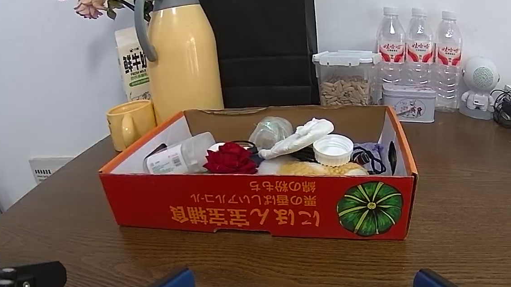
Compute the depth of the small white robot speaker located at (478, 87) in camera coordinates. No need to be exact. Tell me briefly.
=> Approximately 627 millimeters.
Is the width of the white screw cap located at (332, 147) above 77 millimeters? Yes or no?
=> No
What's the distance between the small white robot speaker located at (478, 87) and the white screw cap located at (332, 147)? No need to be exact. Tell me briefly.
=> The distance is about 486 millimeters.
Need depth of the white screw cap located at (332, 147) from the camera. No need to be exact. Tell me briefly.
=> Around 332 millimeters.
